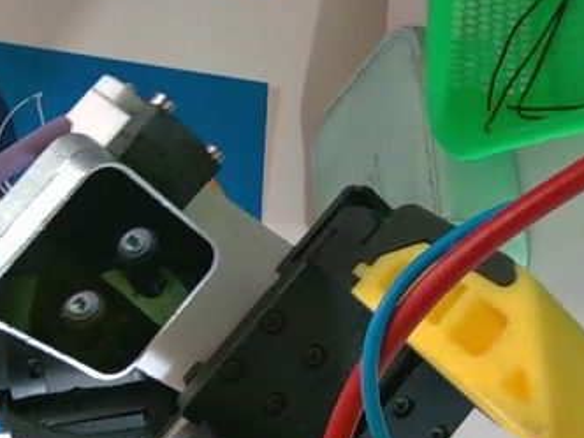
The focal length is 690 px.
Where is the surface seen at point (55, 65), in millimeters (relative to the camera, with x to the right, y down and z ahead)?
(-255, -164, 768)

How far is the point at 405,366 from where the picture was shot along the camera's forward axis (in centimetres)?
18.5

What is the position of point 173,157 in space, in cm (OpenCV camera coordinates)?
(-2.6, -1.4, 15.8)

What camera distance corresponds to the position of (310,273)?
0.174 meters

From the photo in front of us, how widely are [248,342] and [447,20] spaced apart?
456 millimetres

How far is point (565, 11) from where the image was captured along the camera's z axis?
0.558 metres

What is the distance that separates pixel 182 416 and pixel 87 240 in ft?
0.171

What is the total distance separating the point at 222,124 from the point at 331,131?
0.146 metres

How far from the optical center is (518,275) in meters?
0.131

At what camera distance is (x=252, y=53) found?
85.0cm

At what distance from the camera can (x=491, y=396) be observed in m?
0.119

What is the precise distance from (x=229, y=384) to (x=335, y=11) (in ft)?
2.583

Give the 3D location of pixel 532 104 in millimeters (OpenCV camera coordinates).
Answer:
(196, -93, 562)

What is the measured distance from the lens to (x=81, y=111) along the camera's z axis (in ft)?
0.530

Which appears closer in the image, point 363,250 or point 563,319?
point 563,319

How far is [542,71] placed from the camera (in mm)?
570

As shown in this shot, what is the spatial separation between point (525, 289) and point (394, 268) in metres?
0.032

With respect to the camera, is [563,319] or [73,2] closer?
[563,319]

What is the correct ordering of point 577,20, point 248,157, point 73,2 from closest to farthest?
point 577,20 < point 73,2 < point 248,157

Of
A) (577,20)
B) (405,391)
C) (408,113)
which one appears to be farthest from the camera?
(408,113)

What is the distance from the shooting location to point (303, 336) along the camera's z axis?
17.5cm

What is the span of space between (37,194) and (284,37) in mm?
757
